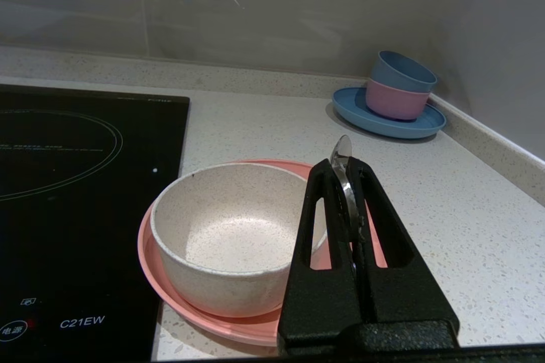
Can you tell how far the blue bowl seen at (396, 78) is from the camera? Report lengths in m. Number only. 0.562
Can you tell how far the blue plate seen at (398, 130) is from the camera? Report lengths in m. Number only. 0.526
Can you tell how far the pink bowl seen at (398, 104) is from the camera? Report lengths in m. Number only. 0.581
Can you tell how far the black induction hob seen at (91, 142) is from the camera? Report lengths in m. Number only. 0.370
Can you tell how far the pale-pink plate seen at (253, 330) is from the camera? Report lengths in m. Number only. 0.196
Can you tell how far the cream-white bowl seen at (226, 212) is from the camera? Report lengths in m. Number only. 0.280
